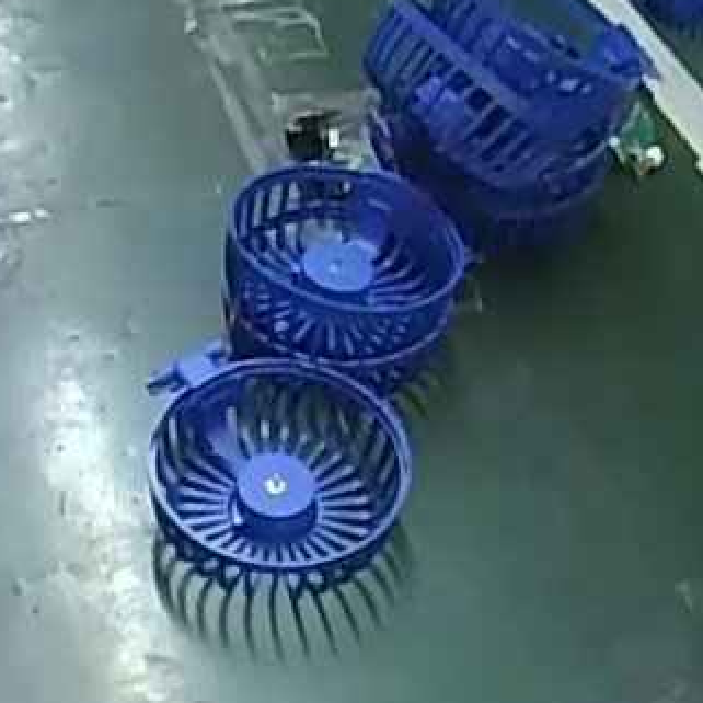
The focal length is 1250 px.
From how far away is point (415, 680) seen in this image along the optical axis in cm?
41.1

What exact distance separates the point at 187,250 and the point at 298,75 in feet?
0.457

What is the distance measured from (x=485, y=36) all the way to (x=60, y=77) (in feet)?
0.756

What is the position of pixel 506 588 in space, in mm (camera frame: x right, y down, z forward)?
(55, 83, 440)

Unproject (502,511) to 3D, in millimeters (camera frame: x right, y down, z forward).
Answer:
(56, 59, 466)

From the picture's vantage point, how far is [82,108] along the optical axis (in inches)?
23.01

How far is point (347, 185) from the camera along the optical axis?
1.640 feet

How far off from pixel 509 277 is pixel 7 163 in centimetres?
22.8

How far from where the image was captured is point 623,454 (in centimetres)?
48.8

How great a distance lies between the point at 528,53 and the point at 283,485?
0.187 m

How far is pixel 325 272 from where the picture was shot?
0.477 m

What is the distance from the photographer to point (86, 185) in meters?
0.551

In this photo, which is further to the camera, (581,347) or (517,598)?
(581,347)

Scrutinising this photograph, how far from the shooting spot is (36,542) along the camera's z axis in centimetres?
42.6

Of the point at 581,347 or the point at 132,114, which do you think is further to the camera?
the point at 132,114

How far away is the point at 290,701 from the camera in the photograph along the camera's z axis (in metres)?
0.405

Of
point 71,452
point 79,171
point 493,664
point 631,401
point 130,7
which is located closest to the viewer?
point 493,664

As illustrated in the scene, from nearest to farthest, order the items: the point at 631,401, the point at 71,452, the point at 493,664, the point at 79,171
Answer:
the point at 493,664 → the point at 71,452 → the point at 631,401 → the point at 79,171

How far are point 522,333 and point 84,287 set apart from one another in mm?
182

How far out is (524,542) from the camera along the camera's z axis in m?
0.457

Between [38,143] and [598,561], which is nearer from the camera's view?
[598,561]

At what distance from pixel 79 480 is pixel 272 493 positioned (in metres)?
0.072

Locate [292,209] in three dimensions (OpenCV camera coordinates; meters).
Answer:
(-0.024, -0.056, 0.499)
